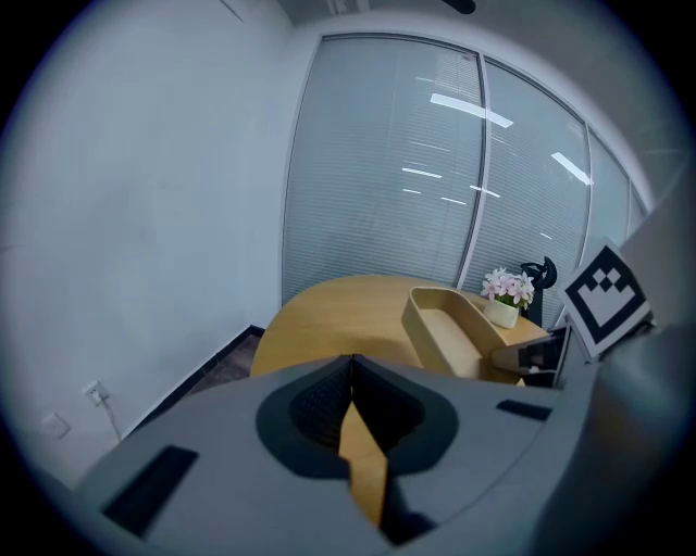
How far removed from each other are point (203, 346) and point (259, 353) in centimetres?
90.1

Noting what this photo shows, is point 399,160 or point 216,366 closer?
point 399,160

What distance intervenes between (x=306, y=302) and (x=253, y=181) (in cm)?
73.3

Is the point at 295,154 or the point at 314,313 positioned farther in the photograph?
the point at 295,154

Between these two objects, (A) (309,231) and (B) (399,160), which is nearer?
(B) (399,160)

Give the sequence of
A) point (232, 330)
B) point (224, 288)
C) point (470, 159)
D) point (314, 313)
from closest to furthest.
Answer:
point (314, 313) → point (470, 159) → point (224, 288) → point (232, 330)

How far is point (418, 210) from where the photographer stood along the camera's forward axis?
730 mm

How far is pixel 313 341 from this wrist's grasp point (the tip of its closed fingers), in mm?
212

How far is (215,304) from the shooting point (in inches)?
29.93

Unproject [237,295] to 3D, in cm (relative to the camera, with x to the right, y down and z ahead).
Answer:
(-69.0, 10.7, 90.4)

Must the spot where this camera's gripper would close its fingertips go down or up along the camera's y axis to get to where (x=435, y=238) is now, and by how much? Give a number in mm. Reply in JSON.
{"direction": "up", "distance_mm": 257}

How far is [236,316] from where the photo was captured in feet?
3.067

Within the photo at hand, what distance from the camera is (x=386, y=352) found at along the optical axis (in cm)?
29.1

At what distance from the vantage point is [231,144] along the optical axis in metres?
0.530

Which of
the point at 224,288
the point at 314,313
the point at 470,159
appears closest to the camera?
the point at 314,313

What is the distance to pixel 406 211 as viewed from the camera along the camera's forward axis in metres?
0.742

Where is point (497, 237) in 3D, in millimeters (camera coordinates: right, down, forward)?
(778, -218, 672)

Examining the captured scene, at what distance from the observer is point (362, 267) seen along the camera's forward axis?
2.873 feet

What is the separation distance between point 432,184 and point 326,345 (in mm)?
827

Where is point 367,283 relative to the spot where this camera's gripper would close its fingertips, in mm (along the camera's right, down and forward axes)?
(69, -31, 580)

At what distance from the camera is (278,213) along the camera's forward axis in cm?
83.8

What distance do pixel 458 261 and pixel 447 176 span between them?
0.432 m

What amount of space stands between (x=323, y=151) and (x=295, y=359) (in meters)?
0.908

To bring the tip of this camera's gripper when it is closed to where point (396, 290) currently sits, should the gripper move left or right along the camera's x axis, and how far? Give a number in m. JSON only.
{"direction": "right", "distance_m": 0.184}

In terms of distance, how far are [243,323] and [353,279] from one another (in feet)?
2.923

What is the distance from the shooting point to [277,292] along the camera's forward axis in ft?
3.385

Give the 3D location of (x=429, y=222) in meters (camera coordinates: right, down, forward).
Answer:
(0.395, -0.280, 0.738)
